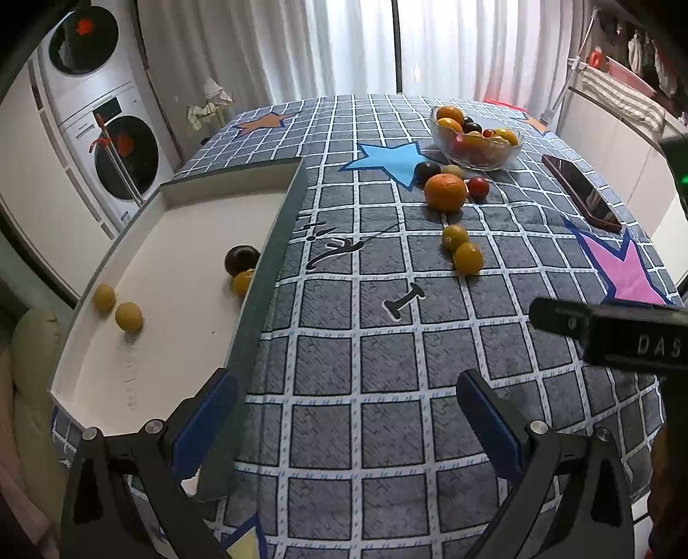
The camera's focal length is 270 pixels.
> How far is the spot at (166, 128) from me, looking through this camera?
132.9 cm
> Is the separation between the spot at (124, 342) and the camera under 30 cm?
yes
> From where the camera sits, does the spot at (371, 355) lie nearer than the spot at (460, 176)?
yes
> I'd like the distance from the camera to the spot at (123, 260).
22.2 cm
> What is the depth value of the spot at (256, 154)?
34.6 cm
